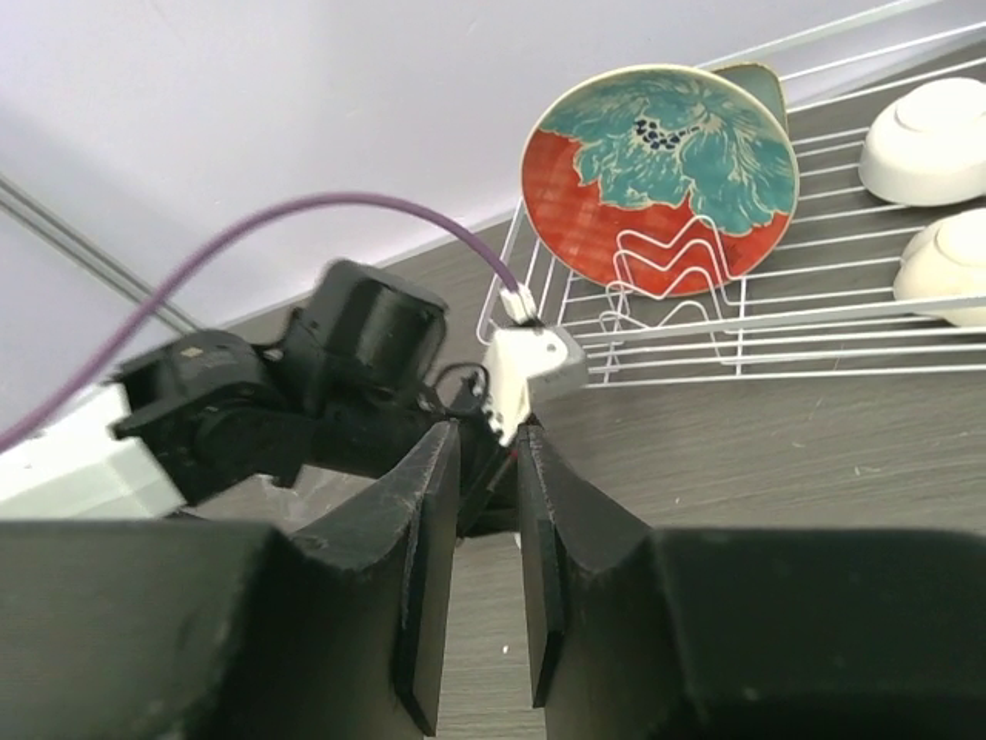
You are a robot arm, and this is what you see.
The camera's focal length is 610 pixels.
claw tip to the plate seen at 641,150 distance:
15.4 inches
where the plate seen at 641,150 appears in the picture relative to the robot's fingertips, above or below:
above
